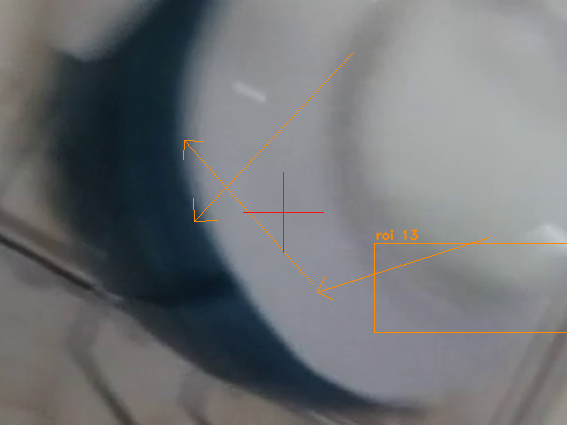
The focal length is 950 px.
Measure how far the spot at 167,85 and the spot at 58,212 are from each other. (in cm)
7.6 cm
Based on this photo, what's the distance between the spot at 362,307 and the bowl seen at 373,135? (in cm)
2.8 cm
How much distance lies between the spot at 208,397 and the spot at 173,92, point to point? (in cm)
11.4 cm
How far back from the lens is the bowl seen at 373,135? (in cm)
14.6 cm
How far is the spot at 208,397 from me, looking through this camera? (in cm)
24.0 cm
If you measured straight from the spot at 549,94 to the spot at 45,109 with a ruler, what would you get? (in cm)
10.9 cm
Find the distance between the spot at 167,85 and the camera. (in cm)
14.8 cm
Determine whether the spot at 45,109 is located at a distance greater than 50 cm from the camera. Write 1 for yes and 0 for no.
0
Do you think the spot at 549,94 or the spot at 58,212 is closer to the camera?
the spot at 549,94
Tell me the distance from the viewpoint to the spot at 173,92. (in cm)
14.7 cm
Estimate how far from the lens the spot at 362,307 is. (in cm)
15.4 cm
